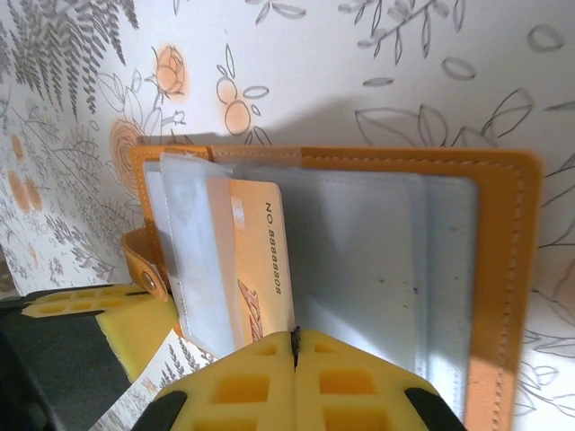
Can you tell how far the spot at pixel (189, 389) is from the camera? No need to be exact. about 66 mm
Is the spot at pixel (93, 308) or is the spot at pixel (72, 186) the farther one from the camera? the spot at pixel (72, 186)
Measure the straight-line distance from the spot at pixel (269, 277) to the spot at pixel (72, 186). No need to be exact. about 191 mm
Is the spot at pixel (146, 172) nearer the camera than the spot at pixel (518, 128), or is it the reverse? the spot at pixel (518, 128)
